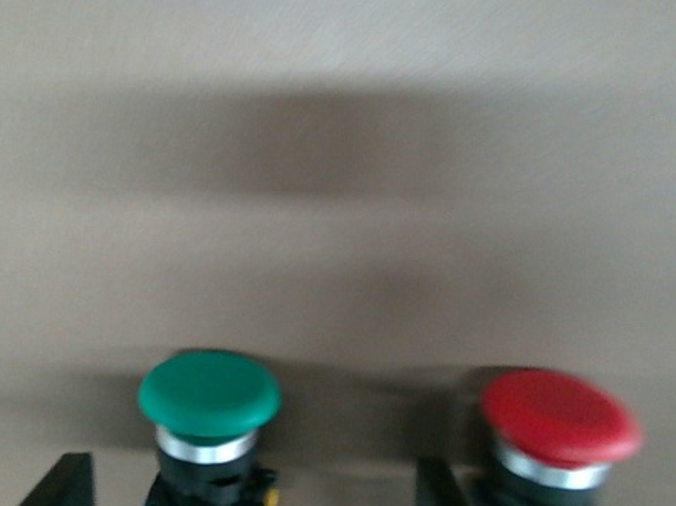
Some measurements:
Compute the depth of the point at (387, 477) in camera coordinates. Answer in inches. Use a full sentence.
Seen from the camera, the point at (387, 477) lies at a depth of 7.7 in.
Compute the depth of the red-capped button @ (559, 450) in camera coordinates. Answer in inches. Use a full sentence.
Seen from the camera, the red-capped button @ (559, 450) lies at a depth of 6.2 in.
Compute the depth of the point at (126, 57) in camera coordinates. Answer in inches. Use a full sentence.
Seen from the camera, the point at (126, 57) lies at a depth of 6.5 in.
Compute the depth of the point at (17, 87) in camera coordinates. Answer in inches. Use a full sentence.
Seen from the camera, the point at (17, 87) lies at a depth of 6.6 in.
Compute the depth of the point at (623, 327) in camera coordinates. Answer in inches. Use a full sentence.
Seen from the camera, the point at (623, 327) lies at a depth of 7.1 in.
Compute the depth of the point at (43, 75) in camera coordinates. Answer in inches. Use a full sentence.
Seen from the camera, the point at (43, 75) lies at a depth of 6.5 in.
